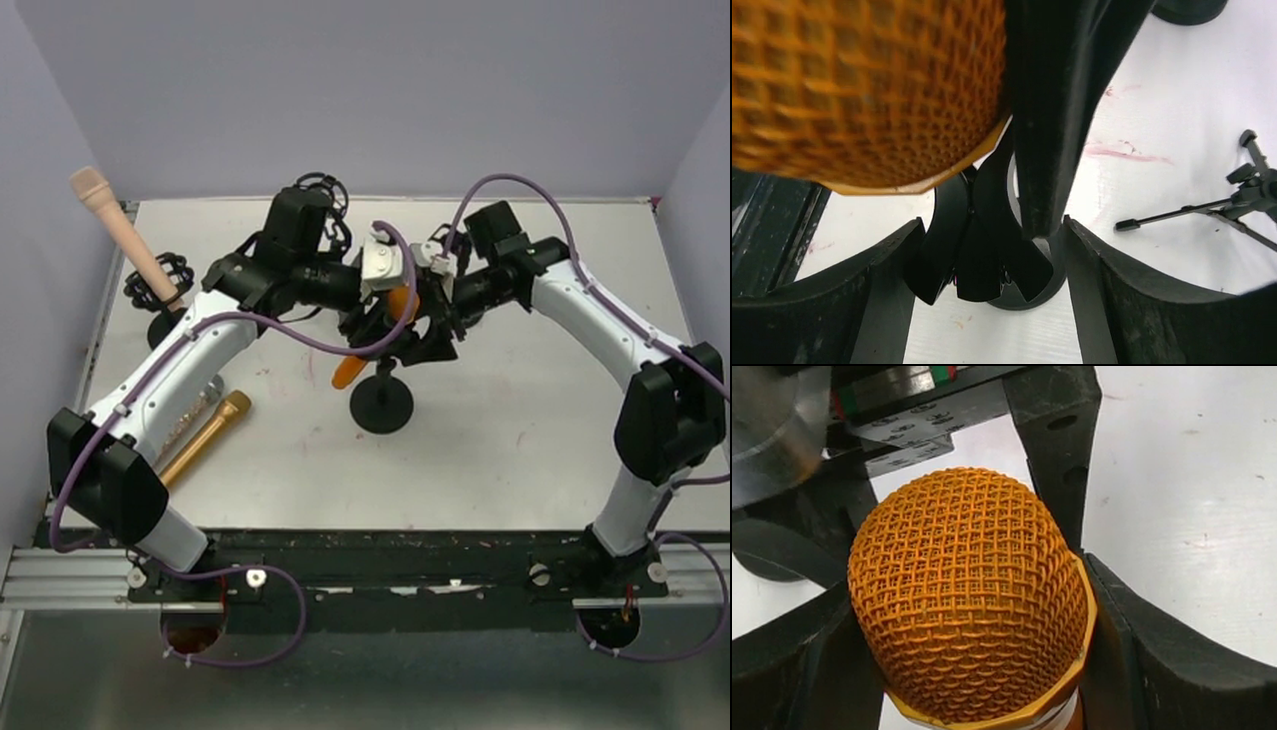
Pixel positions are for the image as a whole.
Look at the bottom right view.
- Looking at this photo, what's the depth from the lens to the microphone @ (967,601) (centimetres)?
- It's 9.7 centimetres away.
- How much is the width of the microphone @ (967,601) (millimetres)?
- Probably around 56 millimetres.
